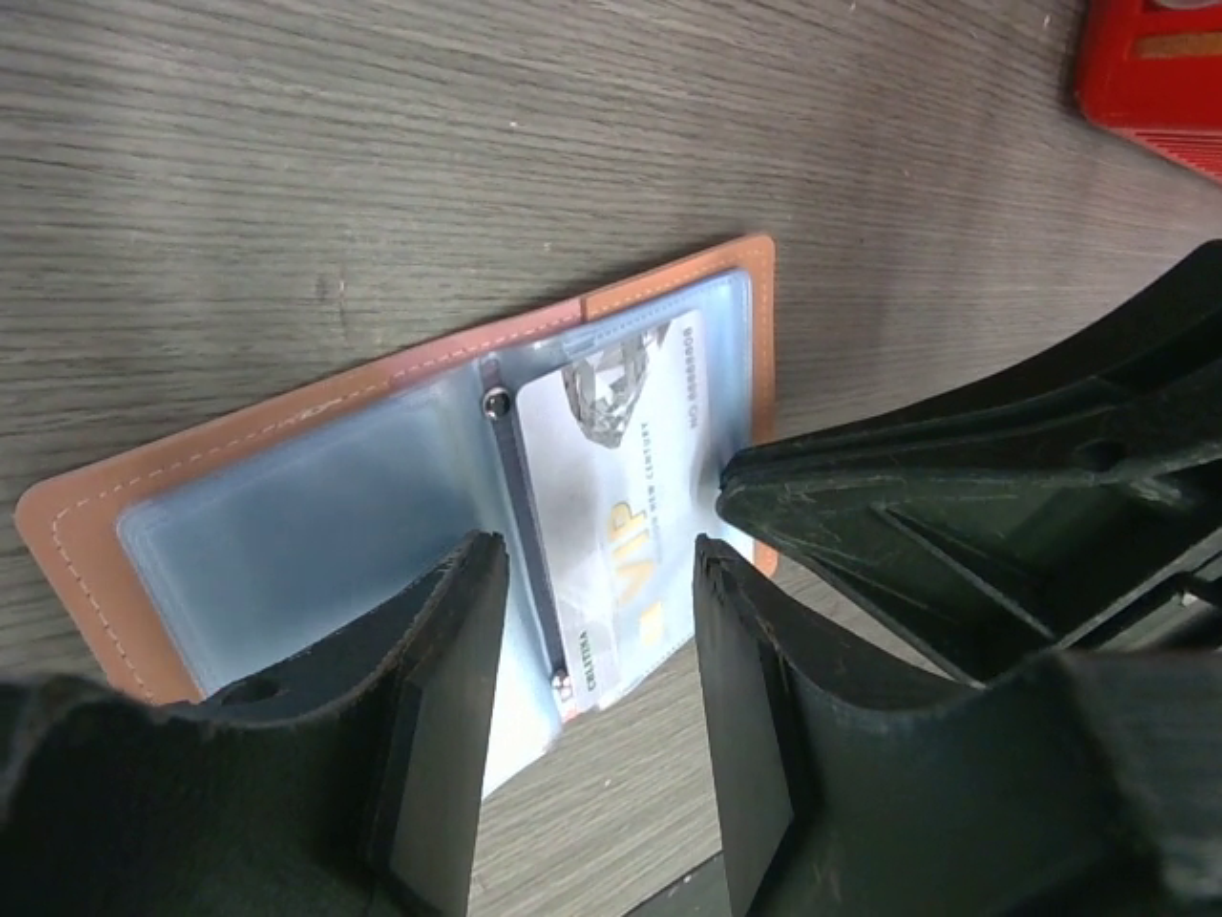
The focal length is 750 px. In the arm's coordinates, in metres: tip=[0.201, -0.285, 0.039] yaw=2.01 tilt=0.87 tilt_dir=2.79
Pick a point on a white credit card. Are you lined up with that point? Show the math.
White credit card: pixel (613, 425)
Spot straight below the gripper: (553, 533)
Offset right in the picture ≈ 0.016 m
Offset up in the picture ≈ 0.021 m
Picture right, in the arm's axes = (cos(yaw), sin(yaw)) = (cos(2.01), sin(2.01)) = (-0.425, 0.905)
Picture up, in the arm's axes = (-sin(yaw), cos(yaw)) = (-0.905, -0.425)
Move = offset right · picture right + offset up · picture up = 0.016 · (-0.425, 0.905) + 0.021 · (-0.905, -0.425) = (-0.026, 0.006) m
Goal = tip + move = (0.201, -0.285) + (-0.026, 0.006) = (0.175, -0.279) m
Distance to move = √((-0.026)² + 0.006²) = 0.027 m
Lined up (within 0.02 m)? 0.027 ≥ 0.02, so no
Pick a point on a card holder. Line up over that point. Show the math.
Card holder: pixel (205, 553)
Spot straight below the gripper: (553, 533)
Offset right in the picture ≈ -0.065 m
Offset up in the picture ≈ 0.012 m (measured parallel to the ground, though from here the point appears below the landing spot)
Picture right, in the arm's axes = (cos(yaw), sin(yaw)) = (cos(2.01), sin(2.01)) = (-0.425, 0.905)
Picture up, in the arm's axes = (-sin(yaw), cos(yaw)) = (-0.905, -0.425)
Move = offset right · picture right + offset up · picture up = -0.065 · (-0.425, 0.905) + 0.012 · (-0.905, -0.425) = (0.017, -0.064) m
Goal = tip + move = (0.201, -0.285) + (0.017, -0.064) = (0.218, -0.349) m
Distance to move = √(0.017² + (-0.064)²) = 0.066 m
Lined up before moving (within 0.02 m)? 0.066 ≥ 0.02, so no
